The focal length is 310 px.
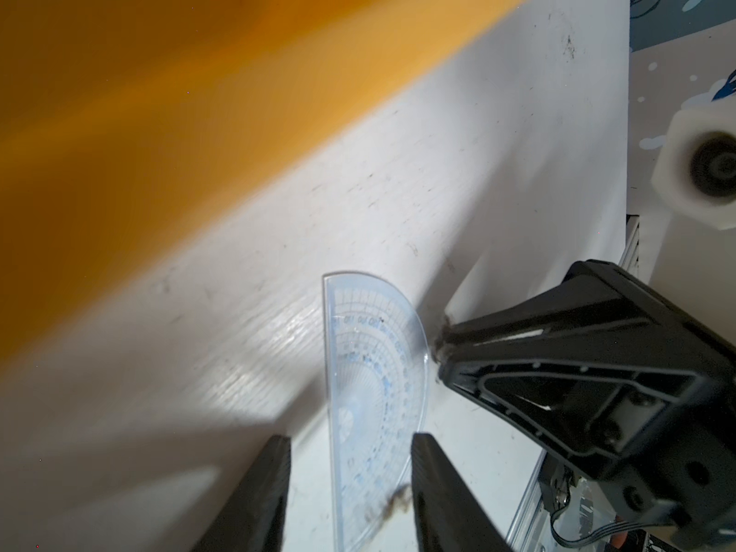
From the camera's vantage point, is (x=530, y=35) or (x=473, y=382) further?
(x=530, y=35)

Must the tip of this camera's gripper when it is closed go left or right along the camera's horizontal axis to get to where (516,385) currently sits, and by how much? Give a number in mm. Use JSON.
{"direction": "right", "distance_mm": 69}

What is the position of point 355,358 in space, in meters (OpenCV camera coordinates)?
(-0.005, 0.029, 0.116)

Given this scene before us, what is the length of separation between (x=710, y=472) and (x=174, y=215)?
0.184m

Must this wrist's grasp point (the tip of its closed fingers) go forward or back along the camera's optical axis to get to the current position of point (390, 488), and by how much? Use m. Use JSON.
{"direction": "forward", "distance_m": 0.047}

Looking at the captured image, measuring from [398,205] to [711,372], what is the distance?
0.379 ft

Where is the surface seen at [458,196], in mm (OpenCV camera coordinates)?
(42, -35, 148)

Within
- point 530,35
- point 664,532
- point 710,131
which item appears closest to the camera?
point 710,131

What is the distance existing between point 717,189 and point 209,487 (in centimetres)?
17.3

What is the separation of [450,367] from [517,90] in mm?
151

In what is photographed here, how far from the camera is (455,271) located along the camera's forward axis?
0.155m

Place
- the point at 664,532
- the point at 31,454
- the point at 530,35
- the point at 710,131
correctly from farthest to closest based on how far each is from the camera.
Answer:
the point at 530,35
the point at 664,532
the point at 710,131
the point at 31,454

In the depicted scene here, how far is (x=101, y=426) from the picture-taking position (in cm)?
6.5

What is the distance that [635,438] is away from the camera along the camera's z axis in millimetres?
121

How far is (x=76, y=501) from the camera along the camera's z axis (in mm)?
64

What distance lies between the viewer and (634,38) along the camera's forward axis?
15.79 inches

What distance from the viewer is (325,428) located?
4.37 inches

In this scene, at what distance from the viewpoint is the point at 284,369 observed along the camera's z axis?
0.315 ft

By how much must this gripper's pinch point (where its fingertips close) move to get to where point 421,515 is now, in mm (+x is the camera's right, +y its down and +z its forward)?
(20, 13, -9)

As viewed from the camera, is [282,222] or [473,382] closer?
[282,222]

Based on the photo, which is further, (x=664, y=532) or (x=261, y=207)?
(x=664, y=532)

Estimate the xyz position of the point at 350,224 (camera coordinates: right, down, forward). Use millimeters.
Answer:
(-6, -17, 105)

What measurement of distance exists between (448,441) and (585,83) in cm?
28.3

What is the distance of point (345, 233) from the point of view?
0.342ft

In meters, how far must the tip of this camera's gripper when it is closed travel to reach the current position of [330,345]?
0.030

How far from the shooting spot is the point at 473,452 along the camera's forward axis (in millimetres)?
195

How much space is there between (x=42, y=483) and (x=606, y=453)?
17.5 cm
